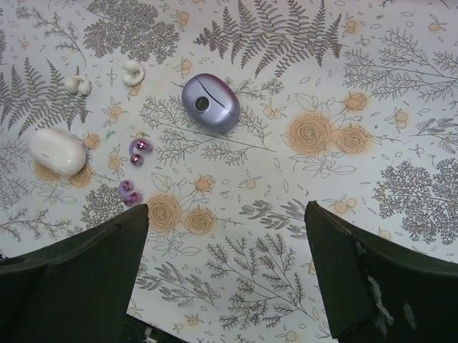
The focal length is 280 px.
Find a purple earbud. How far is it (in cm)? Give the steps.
Location: (142, 144)
Edge pixels: (130, 161), (146, 140)
Apparent size = sqrt((146 - 130)^2 + (161 - 140)^2) = 26 px
True size ≈ 2.8 cm
Depth = focal length * true size / apparent size = 280 * 2.8 / 26 = 30.2 cm
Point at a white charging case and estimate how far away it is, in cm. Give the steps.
Location: (53, 149)
Edge pixels: (31, 137), (82, 166)
Apparent size = sqrt((82 - 31)^2 + (166 - 137)^2) = 59 px
True size ≈ 6.5 cm
Depth = focal length * true size / apparent size = 280 * 6.5 / 59 = 30.8 cm
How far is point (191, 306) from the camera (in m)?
0.278
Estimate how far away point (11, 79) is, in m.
0.342
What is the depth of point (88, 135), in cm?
31.7
